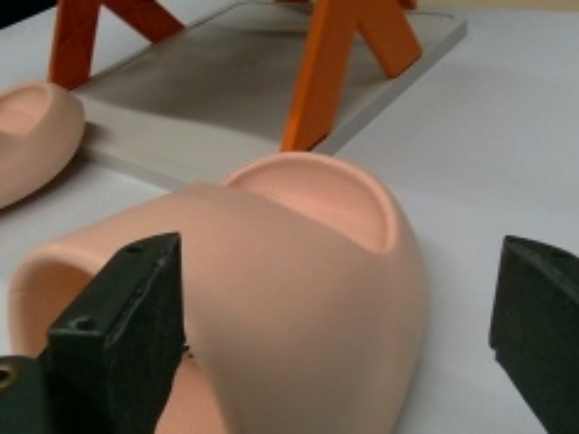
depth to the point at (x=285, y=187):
0.225 m
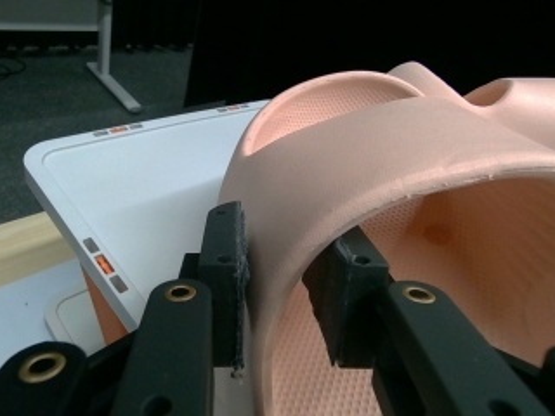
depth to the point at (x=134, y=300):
0.162 m
